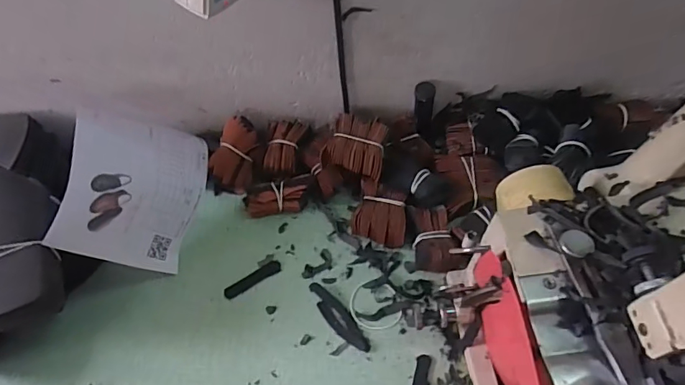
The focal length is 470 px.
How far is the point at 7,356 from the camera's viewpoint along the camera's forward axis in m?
0.474

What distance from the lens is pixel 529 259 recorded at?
0.369 metres

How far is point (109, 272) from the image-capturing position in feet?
1.699

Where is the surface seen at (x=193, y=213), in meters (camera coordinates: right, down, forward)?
(-0.171, 0.024, 0.541)

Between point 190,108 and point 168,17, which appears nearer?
point 168,17

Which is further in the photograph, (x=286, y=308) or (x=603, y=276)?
(x=286, y=308)

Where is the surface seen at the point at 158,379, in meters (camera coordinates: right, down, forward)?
(-0.180, 0.184, 0.465)

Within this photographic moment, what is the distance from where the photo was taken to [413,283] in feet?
1.665

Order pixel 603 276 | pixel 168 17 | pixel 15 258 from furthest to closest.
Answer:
pixel 168 17, pixel 15 258, pixel 603 276

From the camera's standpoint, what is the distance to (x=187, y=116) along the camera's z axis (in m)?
0.561

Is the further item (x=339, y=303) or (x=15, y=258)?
(x=339, y=303)

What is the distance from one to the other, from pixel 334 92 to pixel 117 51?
0.230 m

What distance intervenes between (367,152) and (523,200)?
18.8 cm

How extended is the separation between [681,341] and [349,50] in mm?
376

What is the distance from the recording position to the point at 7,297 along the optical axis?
0.382 metres

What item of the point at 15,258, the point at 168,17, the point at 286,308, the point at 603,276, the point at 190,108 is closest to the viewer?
the point at 603,276

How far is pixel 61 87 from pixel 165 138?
116 millimetres

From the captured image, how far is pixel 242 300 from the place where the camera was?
1.660ft

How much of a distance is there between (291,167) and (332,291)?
150 millimetres

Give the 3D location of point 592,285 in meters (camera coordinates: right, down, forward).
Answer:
(0.184, 0.069, 0.348)

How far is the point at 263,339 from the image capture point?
485 mm

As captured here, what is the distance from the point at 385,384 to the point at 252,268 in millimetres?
185

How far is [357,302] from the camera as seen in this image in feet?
1.643
